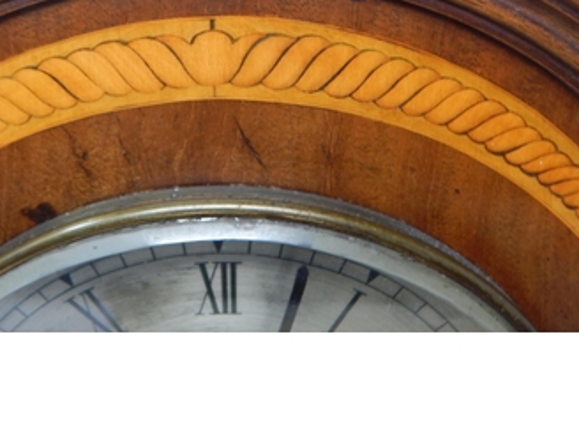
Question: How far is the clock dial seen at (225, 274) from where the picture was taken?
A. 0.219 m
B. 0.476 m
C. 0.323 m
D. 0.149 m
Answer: C

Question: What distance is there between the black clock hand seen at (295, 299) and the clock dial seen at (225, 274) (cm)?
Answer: 1.7 cm

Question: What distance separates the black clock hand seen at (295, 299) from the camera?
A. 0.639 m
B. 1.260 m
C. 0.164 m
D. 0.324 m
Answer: D

